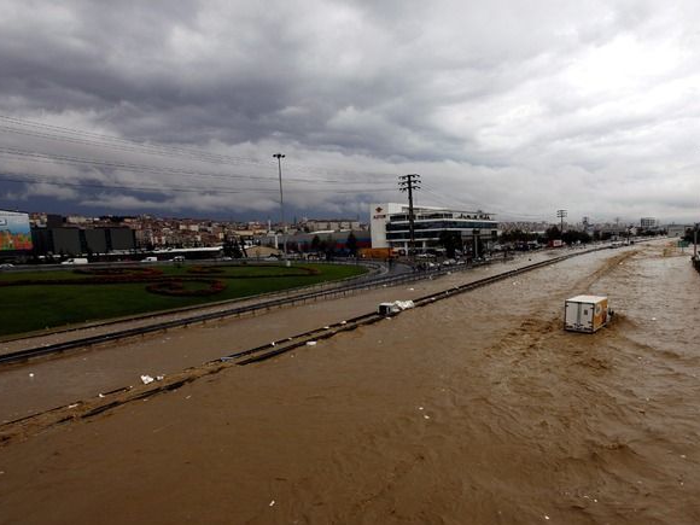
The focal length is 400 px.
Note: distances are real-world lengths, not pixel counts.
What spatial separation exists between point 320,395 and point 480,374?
6.70m

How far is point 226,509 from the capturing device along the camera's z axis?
8.29 m

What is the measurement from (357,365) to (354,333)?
18.6 feet

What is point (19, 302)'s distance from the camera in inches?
1202

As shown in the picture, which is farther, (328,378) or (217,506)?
(328,378)

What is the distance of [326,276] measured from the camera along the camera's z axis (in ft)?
166

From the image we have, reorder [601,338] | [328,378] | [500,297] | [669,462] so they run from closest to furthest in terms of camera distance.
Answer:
[669,462] → [328,378] → [601,338] → [500,297]

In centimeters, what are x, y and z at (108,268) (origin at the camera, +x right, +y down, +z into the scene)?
(-3375, 91, 5541)

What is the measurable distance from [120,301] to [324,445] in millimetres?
28766

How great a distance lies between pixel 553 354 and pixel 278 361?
42.7 feet

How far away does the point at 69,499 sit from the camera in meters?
8.85

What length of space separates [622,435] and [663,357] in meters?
9.47

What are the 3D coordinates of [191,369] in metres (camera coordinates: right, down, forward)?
(-6.95, 4.73, 17.39)

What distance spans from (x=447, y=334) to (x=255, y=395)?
12.7 meters

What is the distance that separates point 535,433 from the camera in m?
11.2

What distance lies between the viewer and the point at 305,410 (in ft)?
43.6

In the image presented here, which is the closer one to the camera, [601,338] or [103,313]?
[601,338]

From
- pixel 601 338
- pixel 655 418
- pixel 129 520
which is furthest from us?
pixel 601 338

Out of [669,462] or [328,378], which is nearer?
[669,462]

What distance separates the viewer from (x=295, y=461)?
10100mm

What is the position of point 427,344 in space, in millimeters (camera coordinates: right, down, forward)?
(4168, 4420, 21217)

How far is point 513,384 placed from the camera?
1505 centimetres

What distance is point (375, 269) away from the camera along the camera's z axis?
60924mm
